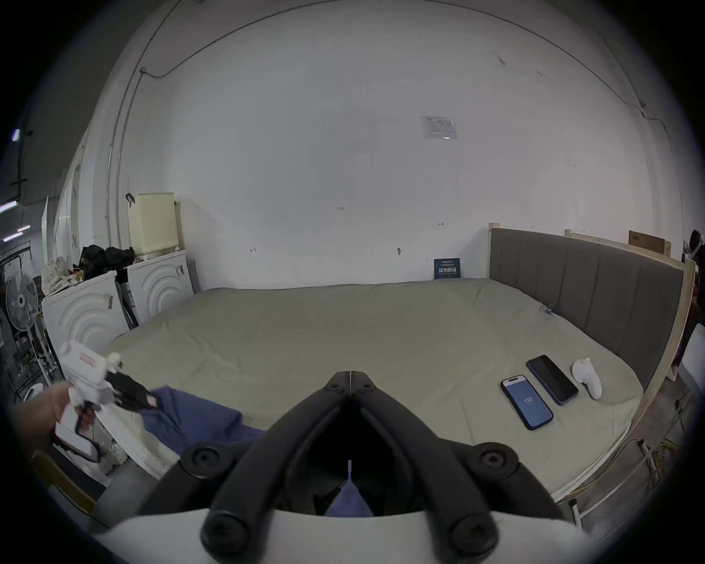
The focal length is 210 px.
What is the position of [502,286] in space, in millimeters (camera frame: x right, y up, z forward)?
(750, -21, 875)

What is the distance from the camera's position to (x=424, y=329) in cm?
64.4

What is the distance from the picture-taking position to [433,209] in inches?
45.39

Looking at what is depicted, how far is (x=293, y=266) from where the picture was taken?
4.340 ft

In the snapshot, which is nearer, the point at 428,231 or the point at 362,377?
the point at 362,377

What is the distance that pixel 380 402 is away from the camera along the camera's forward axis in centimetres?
7.8

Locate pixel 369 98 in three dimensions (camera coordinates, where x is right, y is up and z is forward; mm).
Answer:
(107, 1160, 983)

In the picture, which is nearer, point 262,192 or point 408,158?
point 408,158

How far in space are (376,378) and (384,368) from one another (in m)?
0.039

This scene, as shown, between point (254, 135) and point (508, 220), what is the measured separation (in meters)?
1.809

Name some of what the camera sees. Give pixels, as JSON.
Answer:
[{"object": "grey headboard", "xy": [579, 282]}, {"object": "white controller", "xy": [586, 379]}, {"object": "shirt", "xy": [191, 415]}]

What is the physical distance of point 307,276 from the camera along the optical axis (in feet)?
4.373

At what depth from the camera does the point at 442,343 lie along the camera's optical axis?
1.817 ft

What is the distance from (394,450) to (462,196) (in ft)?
4.524

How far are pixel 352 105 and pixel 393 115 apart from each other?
26.2cm

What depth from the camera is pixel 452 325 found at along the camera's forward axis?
2.097 ft

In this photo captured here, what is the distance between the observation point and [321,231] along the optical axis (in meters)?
1.250

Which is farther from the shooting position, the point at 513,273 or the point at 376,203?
the point at 376,203
